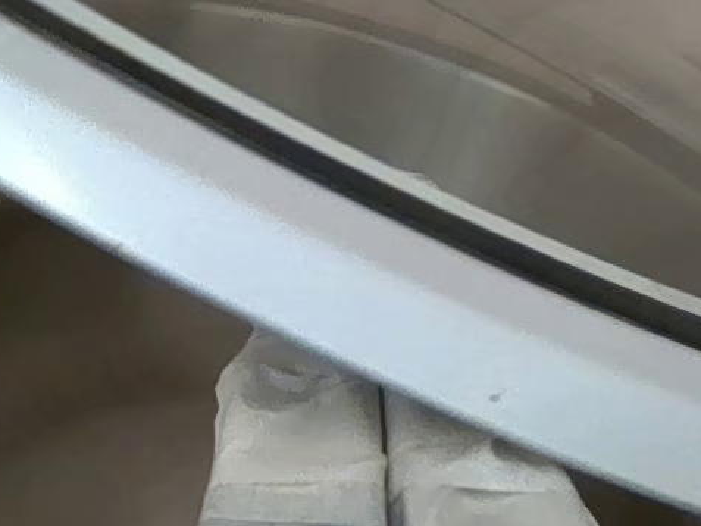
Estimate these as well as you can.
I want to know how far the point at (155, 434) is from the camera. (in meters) Roughly 0.314 m.
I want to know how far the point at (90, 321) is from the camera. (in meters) Roughly 0.342 m.
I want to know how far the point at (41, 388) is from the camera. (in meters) Roughly 0.316 m.
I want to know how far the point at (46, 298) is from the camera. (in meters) Roughly 0.341 m.
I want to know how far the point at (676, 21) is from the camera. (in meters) Roughly 0.402 m.
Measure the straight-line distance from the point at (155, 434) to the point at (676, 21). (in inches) Roughly 10.6 in.
